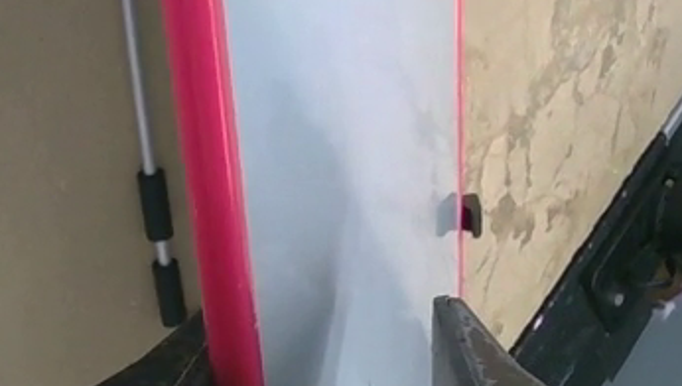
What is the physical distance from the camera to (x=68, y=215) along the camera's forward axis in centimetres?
30.4

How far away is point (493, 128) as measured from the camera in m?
0.46

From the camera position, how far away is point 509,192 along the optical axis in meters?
0.49

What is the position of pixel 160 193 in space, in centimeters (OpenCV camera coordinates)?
(-6.7, 0.0, 32.3)

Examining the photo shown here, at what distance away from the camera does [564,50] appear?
49.1 cm

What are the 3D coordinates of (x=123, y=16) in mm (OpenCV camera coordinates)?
(-76, -62, 299)

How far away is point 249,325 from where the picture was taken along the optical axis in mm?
153

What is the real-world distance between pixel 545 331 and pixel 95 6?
0.37 meters

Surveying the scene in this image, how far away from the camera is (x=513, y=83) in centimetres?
46.4

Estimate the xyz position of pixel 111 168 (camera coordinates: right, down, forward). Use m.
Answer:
(-0.082, -0.009, 0.311)

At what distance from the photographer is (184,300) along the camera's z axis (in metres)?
0.34

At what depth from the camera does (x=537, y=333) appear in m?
0.54

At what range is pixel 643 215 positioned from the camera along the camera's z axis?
583 millimetres
